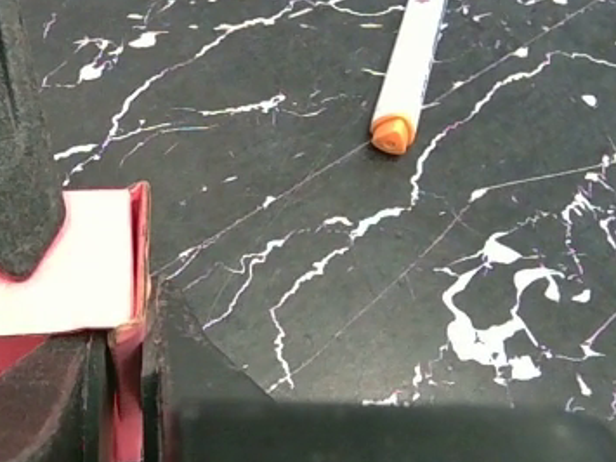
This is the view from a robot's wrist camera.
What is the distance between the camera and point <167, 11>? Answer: 24.4 cm.
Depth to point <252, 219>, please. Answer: 21.0 cm.
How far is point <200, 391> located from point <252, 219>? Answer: 12.7 cm.
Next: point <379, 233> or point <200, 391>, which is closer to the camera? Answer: Point <200, 391>.
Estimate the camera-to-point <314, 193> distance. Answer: 22.0 cm.
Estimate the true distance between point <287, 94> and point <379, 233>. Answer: 5.4 cm.
